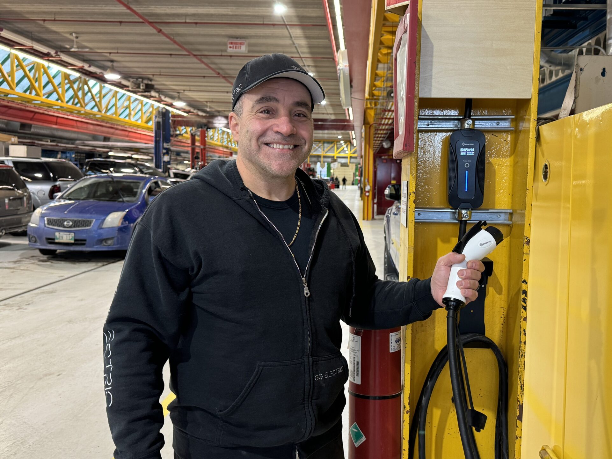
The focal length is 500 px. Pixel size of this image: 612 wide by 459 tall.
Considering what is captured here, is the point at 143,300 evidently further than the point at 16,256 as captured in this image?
No

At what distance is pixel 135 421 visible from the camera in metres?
1.34

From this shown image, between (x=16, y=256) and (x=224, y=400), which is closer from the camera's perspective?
(x=224, y=400)

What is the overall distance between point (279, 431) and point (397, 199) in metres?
2.31

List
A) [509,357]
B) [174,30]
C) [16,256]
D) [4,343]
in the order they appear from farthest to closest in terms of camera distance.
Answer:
[174,30], [16,256], [4,343], [509,357]

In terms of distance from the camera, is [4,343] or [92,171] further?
[92,171]

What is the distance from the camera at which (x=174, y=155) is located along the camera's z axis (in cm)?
3569

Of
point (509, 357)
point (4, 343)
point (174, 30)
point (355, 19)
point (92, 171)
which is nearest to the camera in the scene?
point (509, 357)

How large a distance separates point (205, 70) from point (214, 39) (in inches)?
159

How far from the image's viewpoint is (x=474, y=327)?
219 centimetres

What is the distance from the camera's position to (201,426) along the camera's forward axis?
56.1 inches

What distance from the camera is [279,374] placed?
1.39 metres

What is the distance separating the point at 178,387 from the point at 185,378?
0.12 feet

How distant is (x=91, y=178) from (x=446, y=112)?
315 inches

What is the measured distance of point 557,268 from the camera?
1.74 metres

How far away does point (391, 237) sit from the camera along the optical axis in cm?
567

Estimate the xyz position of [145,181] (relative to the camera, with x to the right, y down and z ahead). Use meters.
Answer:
(-2.79, -0.84, 9.08)

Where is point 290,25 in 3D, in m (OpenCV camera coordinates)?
(-0.30, -4.16, 10.31)

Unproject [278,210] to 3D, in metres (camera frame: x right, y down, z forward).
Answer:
(-0.08, -0.06, 1.55)

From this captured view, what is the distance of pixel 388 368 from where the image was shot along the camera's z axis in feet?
7.35

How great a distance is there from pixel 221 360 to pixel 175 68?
1547 cm

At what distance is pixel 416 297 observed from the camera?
5.51 ft

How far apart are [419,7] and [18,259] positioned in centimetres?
834
